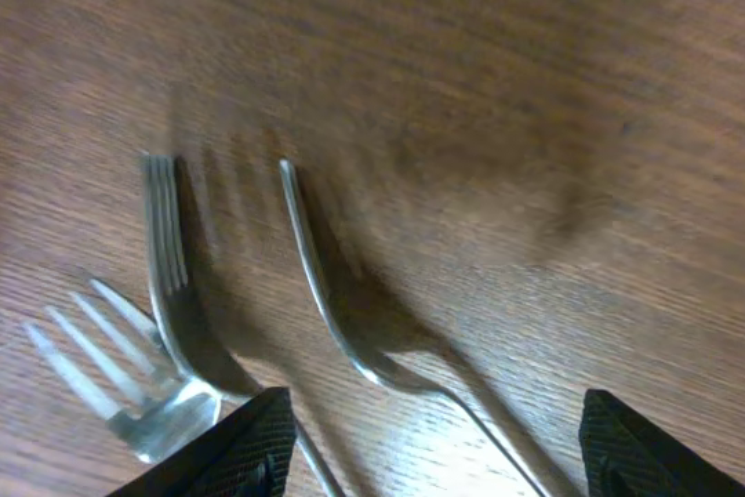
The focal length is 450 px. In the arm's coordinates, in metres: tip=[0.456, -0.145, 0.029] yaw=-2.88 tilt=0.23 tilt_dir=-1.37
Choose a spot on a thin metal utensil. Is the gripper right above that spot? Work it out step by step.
Thin metal utensil: at (373, 365)
Spot straight below the gripper: (430, 343)
Error right in the picture ~ -0.018 m
Error up in the picture ~ -0.008 m
Picture right, in the arm's axes = (cos(yaw), sin(yaw)) = (cos(-2.88), sin(-2.88)) = (-0.966, -0.259)
Picture up, in the arm's axes = (-sin(yaw), cos(yaw)) = (0.259, -0.966)
Move = error right * picture right + error up * picture up = -0.018 * (-0.966, -0.259) + (-0.008) * (0.259, -0.966) = (0.015, 0.012) m
Goal = tip + move = (0.456, -0.145) + (0.015, 0.012) = (0.471, -0.133) m
Distance to move = sqrt(0.015**2 + 0.012**2) = 0.019 m
Lined up (within 0.02 m)? 0.019 < 0.02, so yes
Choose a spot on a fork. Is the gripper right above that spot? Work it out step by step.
Fork: at (185, 336)
Spot straight below the gripper: (430, 343)
Error right in the picture ~ -0.071 m
Error up in the picture ~ 0.001 m
Picture right, in the arm's axes = (cos(yaw), sin(yaw)) = (cos(-2.88), sin(-2.88)) = (-0.966, -0.259)
Picture up, in the arm's axes = (-sin(yaw), cos(yaw)) = (0.259, -0.966)
Move = error right * picture right + error up * picture up = -0.071 * (-0.966, -0.259) + 0.001 * (0.259, -0.966) = (0.069, 0.017) m
Goal = tip + move = (0.456, -0.145) + (0.069, 0.017) = (0.525, -0.128) m
Distance to move = sqrt(0.069**2 + 0.017**2) = 0.071 m
Lined up (within 0.02 m)? 0.071 >= 0.02, so no
